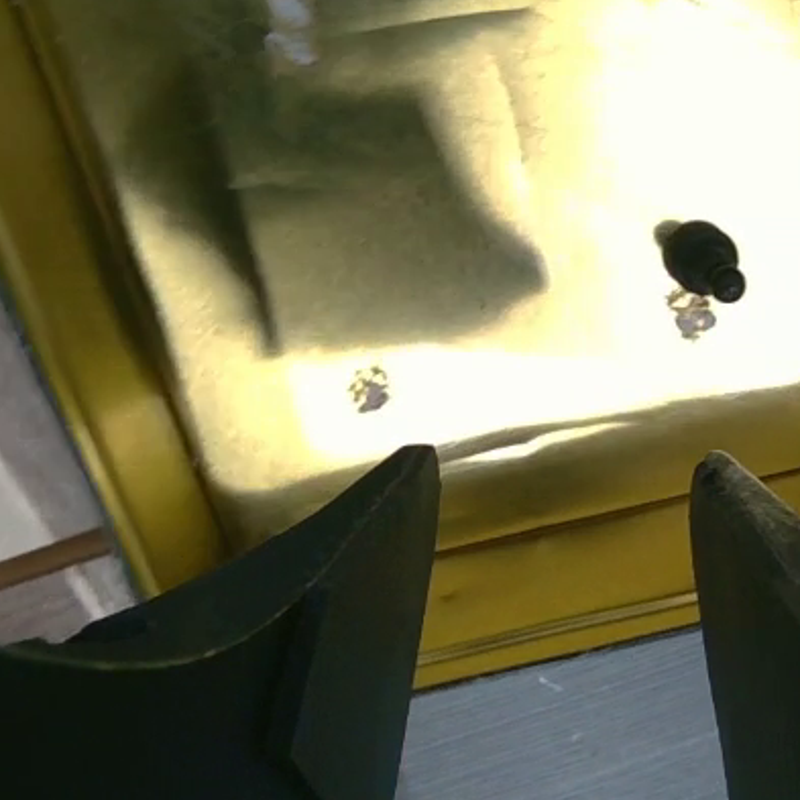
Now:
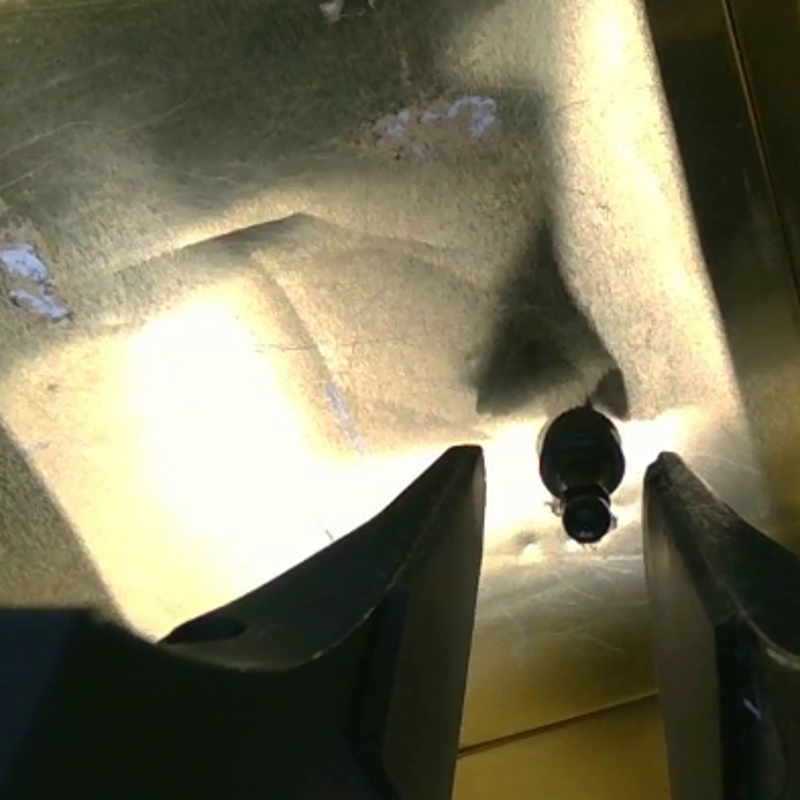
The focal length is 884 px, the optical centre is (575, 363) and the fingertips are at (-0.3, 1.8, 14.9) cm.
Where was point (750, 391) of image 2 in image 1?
out of view
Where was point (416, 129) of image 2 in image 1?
out of view
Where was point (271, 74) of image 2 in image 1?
out of view
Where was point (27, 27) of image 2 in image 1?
out of view
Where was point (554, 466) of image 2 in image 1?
[679, 259]
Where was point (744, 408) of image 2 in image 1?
out of view
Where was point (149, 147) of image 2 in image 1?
out of view
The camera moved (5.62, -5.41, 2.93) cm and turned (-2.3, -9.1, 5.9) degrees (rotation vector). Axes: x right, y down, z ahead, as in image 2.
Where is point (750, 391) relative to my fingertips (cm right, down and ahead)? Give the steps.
Match in image 1: out of view, so can't triangulate
Depth by eye ≈ 16.1 cm
Right of the camera = (x − centre x) × depth ÷ focal length = (750 − 575) × 16.1 ÷ 884 = 3.2 cm
Down from the camera = (y − centre y) × depth ÷ focal length = (391 − 363) × 16.1 ÷ 884 = 0.5 cm
Offset = (right, down, depth) − fingertips = (3.2, 0.5, 16.1) − (-0.3, 1.8, 14.9) = (3.5, -1.3, 1.2) cm
Between the fingers? no
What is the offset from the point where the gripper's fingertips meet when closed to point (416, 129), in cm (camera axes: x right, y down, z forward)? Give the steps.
Match in image 1: out of view, so can't triangulate
Depth by eye ≈ 13.9 cm
Right of the camera = (x − centre x) × depth ÷ focal length = (416 − 575) × 13.9 ÷ 884 = -2.5 cm
Down from the camera = (y − centre y) × depth ÷ focal length = (129 − 363) × 13.9 ÷ 884 = -3.7 cm
Offset = (right, down, depth) − fingertips = (-2.5, -3.7, 13.9) − (-0.3, 1.8, 14.9) = (-2.2, -5.5, -1.0) cm
Between the fingers? no
